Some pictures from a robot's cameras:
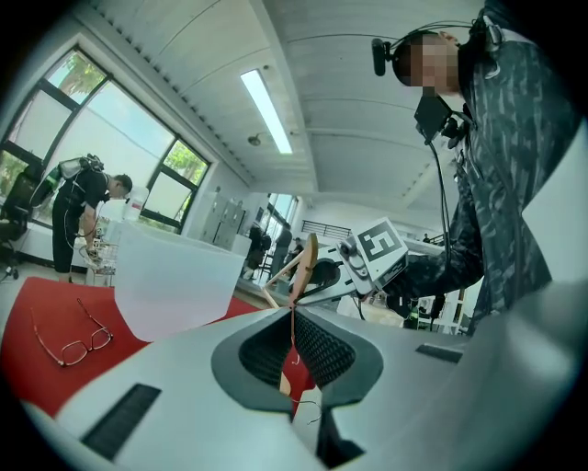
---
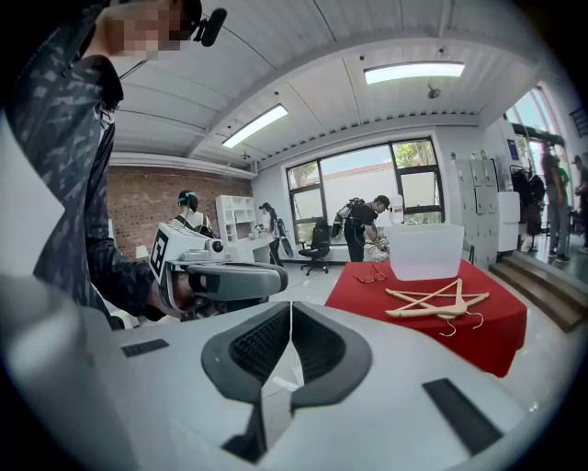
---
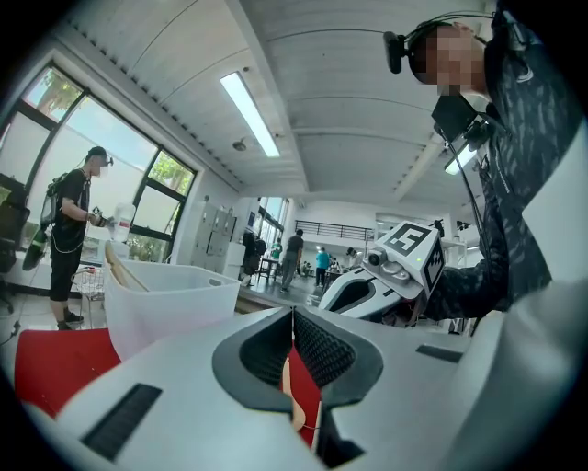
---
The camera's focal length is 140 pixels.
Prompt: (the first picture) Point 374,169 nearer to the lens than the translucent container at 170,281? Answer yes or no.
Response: no

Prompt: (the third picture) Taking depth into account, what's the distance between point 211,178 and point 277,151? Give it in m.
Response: 1.90 m

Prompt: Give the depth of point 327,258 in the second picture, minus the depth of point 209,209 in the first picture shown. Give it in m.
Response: 1.02 m

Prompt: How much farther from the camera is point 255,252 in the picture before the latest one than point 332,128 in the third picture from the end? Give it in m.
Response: 2.44 m

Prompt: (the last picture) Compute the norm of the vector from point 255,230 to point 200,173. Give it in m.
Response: 2.34 m

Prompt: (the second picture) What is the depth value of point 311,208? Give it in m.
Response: 3.83 m

